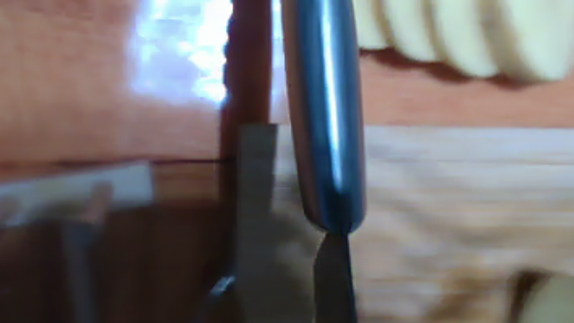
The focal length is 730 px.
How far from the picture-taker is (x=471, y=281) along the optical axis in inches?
14.13

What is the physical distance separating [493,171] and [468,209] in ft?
0.07

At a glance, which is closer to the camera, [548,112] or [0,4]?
[0,4]

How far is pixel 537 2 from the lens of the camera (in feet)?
1.09

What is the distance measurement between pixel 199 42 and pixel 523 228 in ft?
0.58

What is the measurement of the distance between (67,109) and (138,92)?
0.111ft

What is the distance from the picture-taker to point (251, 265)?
1.114ft

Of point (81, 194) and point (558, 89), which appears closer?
point (81, 194)

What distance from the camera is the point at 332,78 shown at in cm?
18.6

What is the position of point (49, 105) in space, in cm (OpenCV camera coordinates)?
(-11.0, -2.6, 33.3)

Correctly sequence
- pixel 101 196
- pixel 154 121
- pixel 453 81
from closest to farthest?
1. pixel 101 196
2. pixel 154 121
3. pixel 453 81

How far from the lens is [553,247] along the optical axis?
36.4 centimetres

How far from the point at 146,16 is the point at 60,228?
0.351 feet

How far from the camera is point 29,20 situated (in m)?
0.33

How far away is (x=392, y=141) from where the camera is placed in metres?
0.34

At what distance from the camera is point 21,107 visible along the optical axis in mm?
331

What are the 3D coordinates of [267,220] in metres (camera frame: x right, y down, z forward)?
(-0.009, 0.027, 0.339)

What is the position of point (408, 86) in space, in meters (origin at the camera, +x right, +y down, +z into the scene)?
(0.058, -0.036, 0.362)

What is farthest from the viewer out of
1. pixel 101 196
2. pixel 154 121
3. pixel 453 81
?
pixel 453 81

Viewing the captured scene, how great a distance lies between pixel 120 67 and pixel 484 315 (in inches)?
8.32

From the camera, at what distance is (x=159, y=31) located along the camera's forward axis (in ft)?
1.11
